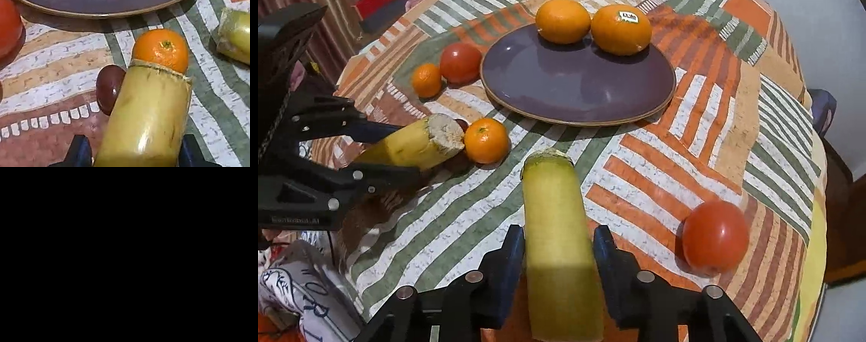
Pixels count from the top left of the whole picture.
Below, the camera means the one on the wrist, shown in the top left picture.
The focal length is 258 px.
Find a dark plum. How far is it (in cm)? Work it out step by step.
Location: (109, 84)
Opposite edges: (99, 109), (115, 65)
Span in pixels = √((115 − 99)² + (109 − 65)²) = 47 px
True span ≈ 2.6 cm
Distance = focal length × true span ÷ span in pixels = 258 × 2.6 ÷ 47 = 14.3 cm
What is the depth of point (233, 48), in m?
0.158
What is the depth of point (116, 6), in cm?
16.7
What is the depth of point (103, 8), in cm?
16.4
